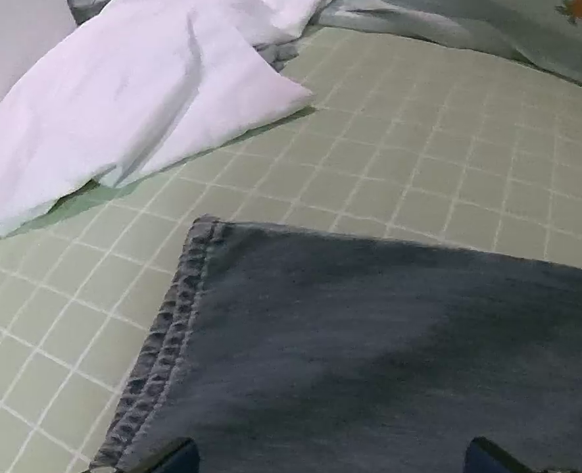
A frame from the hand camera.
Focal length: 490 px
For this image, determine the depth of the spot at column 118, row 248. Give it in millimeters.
366mm
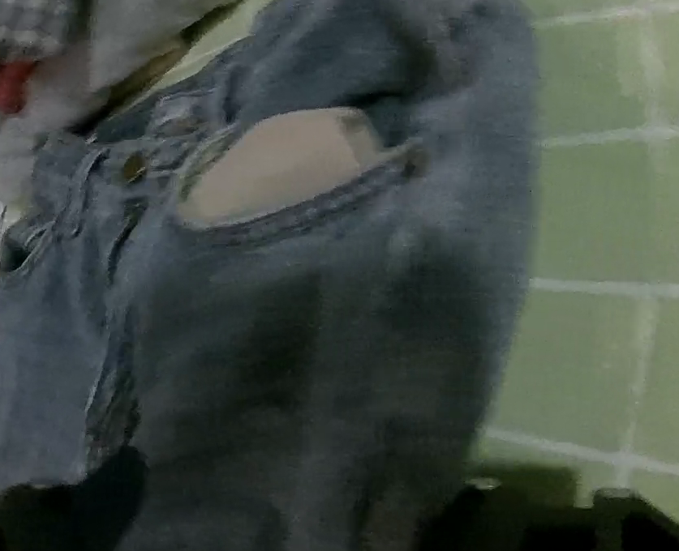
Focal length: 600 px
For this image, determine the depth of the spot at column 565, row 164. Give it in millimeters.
147mm
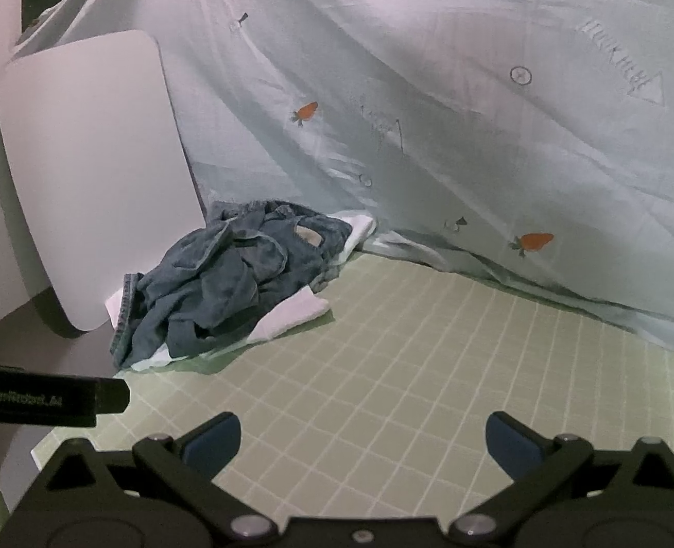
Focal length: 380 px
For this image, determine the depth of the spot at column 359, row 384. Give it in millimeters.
448mm
